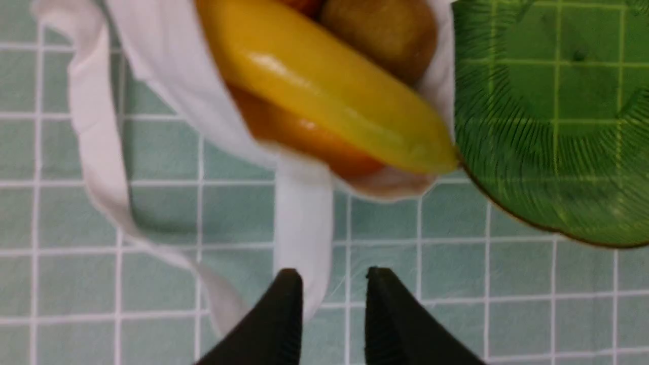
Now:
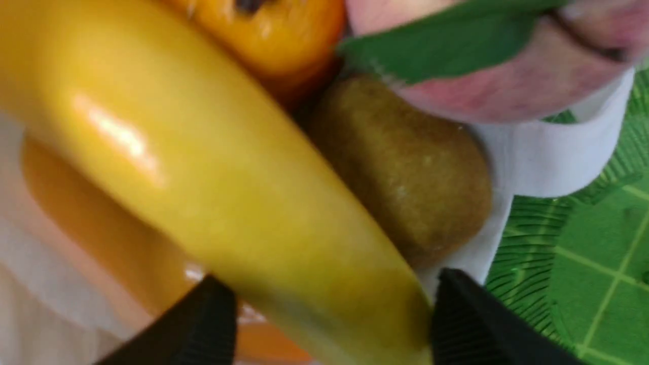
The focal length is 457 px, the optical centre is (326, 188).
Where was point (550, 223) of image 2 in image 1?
[495, 46]
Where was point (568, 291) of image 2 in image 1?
[528, 85]
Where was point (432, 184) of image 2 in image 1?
[392, 18]
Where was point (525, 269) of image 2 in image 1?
[493, 82]
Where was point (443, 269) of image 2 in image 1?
on the gripper
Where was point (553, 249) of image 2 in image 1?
[505, 62]
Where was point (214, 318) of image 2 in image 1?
on the gripper
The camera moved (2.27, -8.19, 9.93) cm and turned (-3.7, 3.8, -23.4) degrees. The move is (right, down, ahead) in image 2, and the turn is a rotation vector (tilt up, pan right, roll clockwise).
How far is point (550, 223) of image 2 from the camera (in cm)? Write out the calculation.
Same point in image 1: (495, 46)
Lens distortion: small
With the camera's turn undone = (495, 46) rotated by (3.7, -3.8, 23.4) degrees = (512, 91)
Shift in y = 91 - 223 = -132 px
Pixels from centre = 91 - 188 = -97 px
Depth = (focal length * move down - pixels from centre * move ahead) / shift = (457 * (-8.19) - (-97) * 9.93) / (-132) = (-3742.83 - (-963.21)) / (-132) = -2779.62 / (-132) = 21.1 cm
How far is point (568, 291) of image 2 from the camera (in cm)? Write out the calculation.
Same point in image 1: (528, 85)
Lens distortion: small
With the camera's turn undone = (528, 85) rotated by (3.7, -3.8, 23.4) degrees = (525, 140)
Shift in y = 140 - 291 = -151 px
Pixels from centre = 140 - 188 = -48 px
Depth = (focal length * move down - pixels from centre * move ahead) / shift = (457 * (-8.19) - (-48) * 9.93) / (-151) = (-3742.83 - (-476.64)) / (-151) = -3266.19 / (-151) = 21.6 cm
